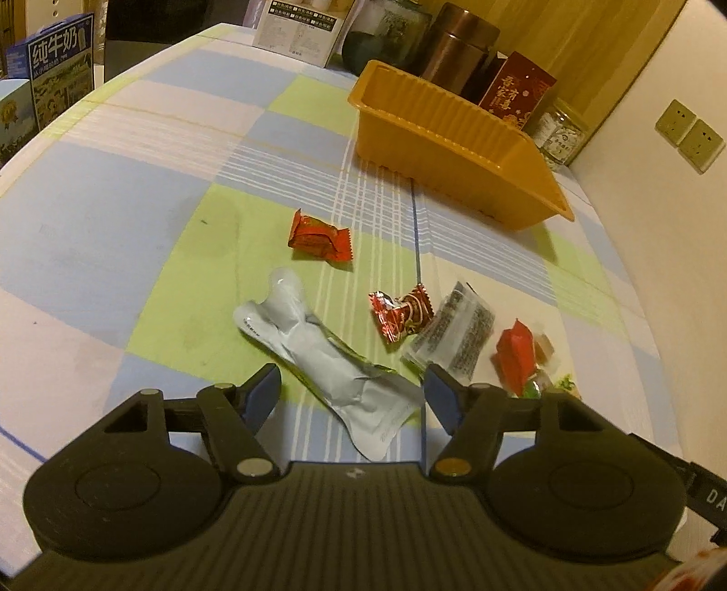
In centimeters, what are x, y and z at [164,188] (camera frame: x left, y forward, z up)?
(14.3, 21.9, 7.5)

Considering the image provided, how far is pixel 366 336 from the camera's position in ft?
0.706

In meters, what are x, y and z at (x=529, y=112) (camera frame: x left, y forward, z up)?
(-0.335, 0.523, 0.336)

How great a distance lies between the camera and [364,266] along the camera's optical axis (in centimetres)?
25.1

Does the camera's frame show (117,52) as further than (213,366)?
Yes

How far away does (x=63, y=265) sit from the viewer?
154 millimetres

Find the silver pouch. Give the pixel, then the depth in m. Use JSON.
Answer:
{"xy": [318, 358], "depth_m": 0.171}

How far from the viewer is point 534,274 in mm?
335

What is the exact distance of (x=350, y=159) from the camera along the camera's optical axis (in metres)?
0.329

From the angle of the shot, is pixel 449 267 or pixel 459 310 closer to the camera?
pixel 459 310

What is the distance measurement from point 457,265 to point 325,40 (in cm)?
42.1

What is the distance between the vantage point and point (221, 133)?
11.02 inches

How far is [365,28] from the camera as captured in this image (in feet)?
1.435

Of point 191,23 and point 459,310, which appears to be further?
point 191,23

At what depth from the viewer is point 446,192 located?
1.146ft

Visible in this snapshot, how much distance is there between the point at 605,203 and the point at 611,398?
49.7cm

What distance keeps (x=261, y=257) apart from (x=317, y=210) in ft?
0.231

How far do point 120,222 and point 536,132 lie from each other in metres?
0.721
